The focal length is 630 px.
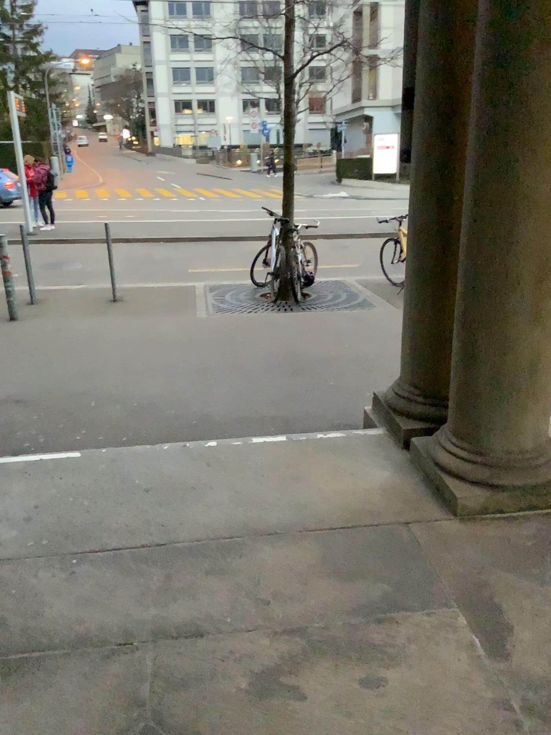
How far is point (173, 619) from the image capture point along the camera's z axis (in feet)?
6.68

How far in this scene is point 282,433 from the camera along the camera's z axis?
3978 mm

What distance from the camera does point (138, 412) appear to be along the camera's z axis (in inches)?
166

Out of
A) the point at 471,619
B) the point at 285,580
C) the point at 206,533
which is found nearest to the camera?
the point at 471,619

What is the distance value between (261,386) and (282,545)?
230 centimetres

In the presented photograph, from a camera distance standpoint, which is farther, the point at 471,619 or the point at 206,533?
the point at 206,533

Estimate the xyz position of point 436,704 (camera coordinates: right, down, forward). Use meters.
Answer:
(0.44, 0.92, 1.71)

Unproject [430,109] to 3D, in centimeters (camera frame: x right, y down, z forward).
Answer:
(72, -119, 288)

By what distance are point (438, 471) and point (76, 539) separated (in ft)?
5.01

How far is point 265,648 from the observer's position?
1910 mm

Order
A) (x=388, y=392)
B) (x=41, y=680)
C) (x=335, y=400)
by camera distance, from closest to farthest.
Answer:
1. (x=41, y=680)
2. (x=388, y=392)
3. (x=335, y=400)

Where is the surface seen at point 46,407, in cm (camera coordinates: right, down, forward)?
(-157, 27, 430)

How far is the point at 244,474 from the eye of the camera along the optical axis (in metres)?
2.99

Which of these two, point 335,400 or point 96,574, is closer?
point 96,574

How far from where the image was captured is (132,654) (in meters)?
1.90

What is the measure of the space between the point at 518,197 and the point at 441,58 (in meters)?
0.92

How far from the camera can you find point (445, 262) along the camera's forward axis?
3101mm

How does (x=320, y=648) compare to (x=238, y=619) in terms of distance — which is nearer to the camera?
(x=320, y=648)

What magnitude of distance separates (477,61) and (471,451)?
1.54m

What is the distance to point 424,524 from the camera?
2.55 m

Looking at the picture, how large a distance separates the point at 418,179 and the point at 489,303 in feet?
2.77

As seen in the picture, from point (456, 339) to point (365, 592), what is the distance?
1090 mm

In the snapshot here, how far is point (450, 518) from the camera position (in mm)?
2579
